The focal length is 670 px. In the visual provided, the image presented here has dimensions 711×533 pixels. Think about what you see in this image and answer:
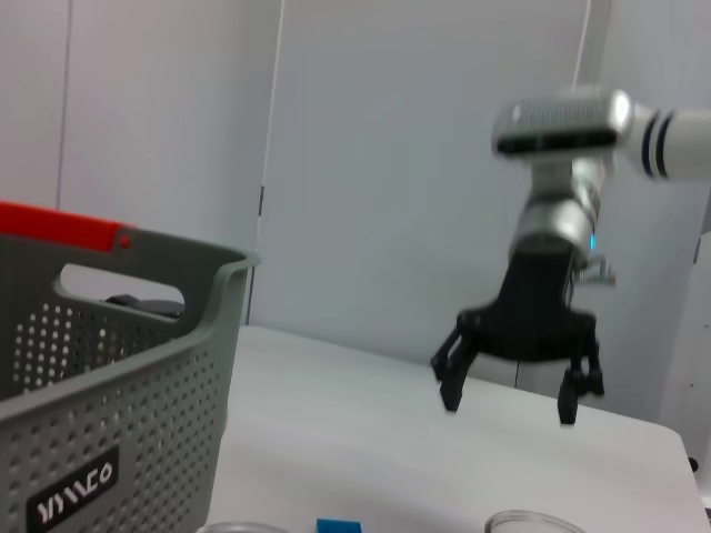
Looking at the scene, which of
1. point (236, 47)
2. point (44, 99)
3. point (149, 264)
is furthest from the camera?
point (236, 47)

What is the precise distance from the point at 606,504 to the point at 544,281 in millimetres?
241

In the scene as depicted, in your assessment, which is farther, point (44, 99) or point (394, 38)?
point (394, 38)

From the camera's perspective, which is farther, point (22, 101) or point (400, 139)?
point (400, 139)

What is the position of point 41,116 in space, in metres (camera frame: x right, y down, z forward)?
(-0.257, -0.130, 0.572)

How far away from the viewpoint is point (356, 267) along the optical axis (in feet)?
3.134

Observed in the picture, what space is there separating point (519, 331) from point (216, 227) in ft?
1.655

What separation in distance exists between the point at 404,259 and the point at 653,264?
317 mm

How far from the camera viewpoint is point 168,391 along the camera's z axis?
36.6 cm

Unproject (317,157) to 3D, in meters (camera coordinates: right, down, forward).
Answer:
(-0.044, -0.160, 0.948)

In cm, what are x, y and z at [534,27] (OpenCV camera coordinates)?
(23.4, -30.8, 85.9)

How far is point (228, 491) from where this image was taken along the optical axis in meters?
0.528

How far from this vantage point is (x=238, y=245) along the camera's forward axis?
93.5 centimetres

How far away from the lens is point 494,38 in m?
0.872

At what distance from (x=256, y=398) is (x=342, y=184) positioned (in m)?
0.350

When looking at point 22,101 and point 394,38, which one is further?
point 394,38

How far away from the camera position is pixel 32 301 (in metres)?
0.521

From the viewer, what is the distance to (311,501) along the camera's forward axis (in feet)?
1.742

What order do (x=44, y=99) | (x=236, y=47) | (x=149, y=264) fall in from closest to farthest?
(x=149, y=264) < (x=44, y=99) < (x=236, y=47)

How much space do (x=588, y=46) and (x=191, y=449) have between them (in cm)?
72.1

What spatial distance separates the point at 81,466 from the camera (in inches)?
12.03

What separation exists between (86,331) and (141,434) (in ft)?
0.629

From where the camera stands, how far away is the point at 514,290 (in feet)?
1.604
